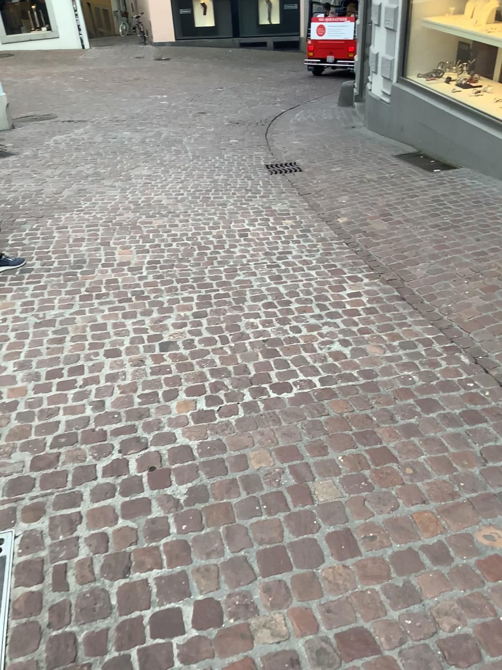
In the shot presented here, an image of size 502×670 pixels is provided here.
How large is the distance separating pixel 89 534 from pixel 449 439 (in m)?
1.39

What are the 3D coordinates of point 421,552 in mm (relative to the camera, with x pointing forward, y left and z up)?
(1741, -536, -702)

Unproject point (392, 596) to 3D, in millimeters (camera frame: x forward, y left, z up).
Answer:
(1611, -412, -778)

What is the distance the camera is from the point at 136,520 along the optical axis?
1.88m

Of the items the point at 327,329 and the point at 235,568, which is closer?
the point at 235,568

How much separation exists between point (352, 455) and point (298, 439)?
23 cm

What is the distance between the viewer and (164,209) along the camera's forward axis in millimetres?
4922

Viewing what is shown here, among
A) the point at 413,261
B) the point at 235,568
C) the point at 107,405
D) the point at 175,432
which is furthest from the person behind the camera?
the point at 413,261

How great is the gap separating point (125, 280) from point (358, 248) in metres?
1.67

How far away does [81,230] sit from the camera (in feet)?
14.7

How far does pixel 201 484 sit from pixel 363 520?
1.93 feet

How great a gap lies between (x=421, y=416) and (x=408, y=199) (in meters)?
3.08

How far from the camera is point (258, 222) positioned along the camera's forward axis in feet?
15.1

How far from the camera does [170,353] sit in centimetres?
284

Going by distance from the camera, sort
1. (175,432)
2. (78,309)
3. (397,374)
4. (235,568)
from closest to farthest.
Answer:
(235,568) < (175,432) < (397,374) < (78,309)

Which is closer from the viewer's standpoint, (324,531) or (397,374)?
(324,531)

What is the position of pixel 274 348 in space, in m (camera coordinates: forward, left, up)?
(2.86, -0.13, -0.10)

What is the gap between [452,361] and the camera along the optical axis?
270cm

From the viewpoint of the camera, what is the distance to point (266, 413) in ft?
7.84

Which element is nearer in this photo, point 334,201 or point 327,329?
point 327,329

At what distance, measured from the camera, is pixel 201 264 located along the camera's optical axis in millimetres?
3875

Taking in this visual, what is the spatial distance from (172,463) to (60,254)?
8.10ft

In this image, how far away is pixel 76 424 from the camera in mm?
2348
